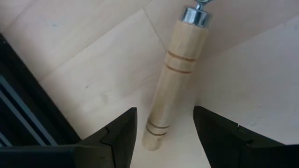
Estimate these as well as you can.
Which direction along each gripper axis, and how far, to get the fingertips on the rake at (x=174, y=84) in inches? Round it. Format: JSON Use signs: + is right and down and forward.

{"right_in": 0, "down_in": -1, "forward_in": -1}

